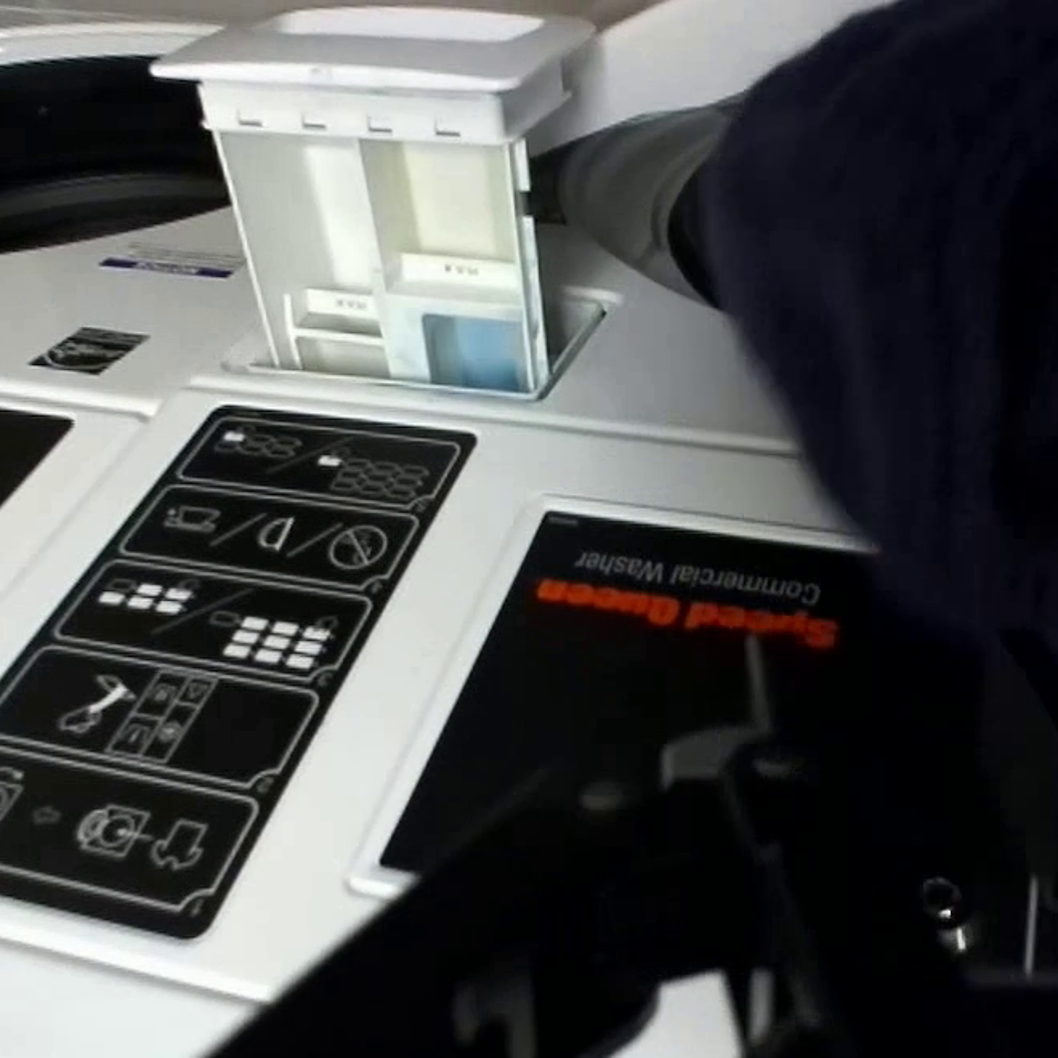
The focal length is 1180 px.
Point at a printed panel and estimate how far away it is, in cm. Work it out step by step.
Pixel: (188, 666)
Endpoints: (26, 901), (393, 433)
Size in pixels = √((393 - 26)² + (901 - 433)²) = 595 px
True size ≈ 19.6 cm
Depth = focal length × true size / size in pixels = 1180 × 19.6 / 595 = 38.9 cm
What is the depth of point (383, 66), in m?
0.40
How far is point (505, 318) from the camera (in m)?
0.46
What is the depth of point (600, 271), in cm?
54.5
